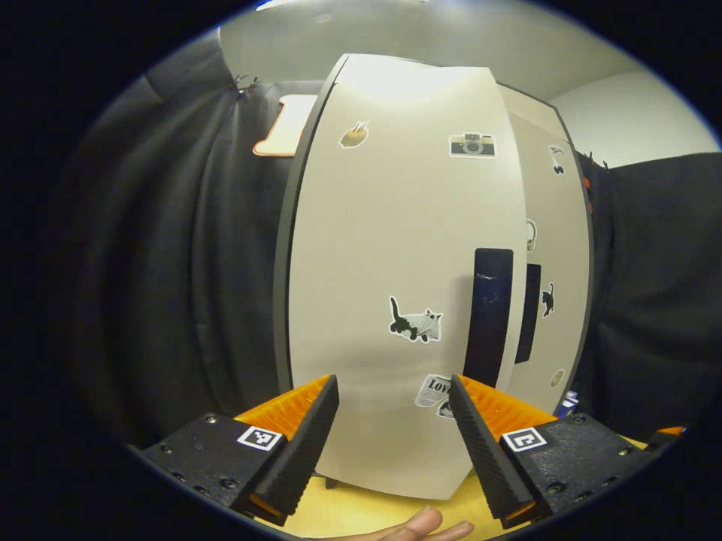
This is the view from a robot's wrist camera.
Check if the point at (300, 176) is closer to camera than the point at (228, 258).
Yes.
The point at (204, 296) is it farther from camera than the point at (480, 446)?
Yes.
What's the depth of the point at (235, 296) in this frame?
0.639 metres.
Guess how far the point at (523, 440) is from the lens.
0.052 metres.
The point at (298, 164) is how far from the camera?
0.289 metres.
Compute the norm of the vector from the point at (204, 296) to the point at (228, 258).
0.145 metres.
